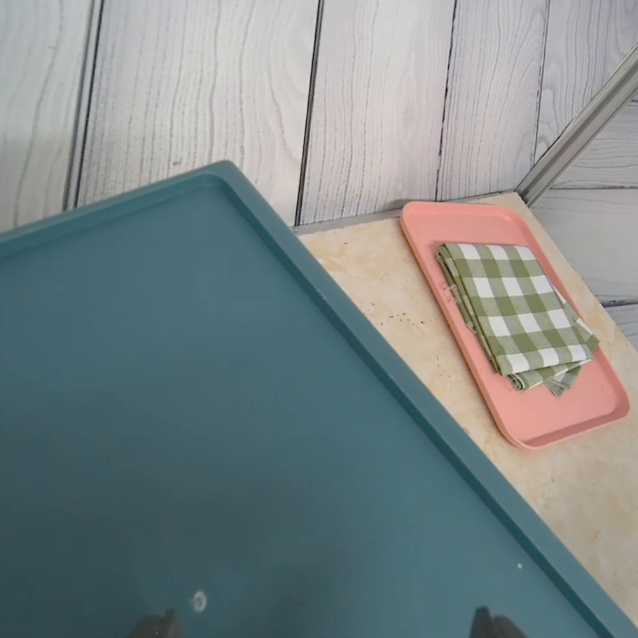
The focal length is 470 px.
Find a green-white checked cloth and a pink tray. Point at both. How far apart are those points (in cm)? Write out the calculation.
Green-white checked cloth: at (536, 337), depth ~ 54.1 cm
Pink tray: at (536, 419), depth ~ 50.2 cm
Difference in the image plane ~ 8.6 cm
Depth difference = 54.1 - 50.2 = 3.9 cm
Total distance = sqrt(difference in the image plane**2 + depth difference**2) = sqrt(8.6**2 + 3.9**2) = 9.4 cm
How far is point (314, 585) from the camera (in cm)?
11.1
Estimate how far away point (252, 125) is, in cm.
37.9
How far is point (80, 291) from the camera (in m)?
0.130
